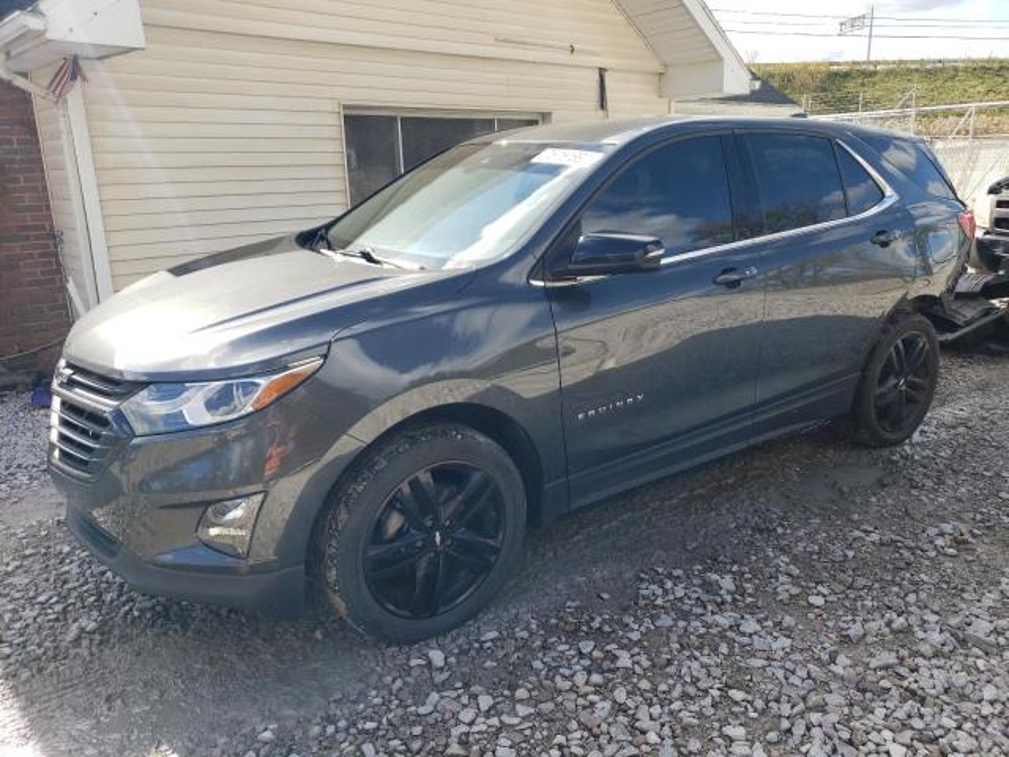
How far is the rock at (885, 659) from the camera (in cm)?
284.8
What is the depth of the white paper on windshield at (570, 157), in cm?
343.9
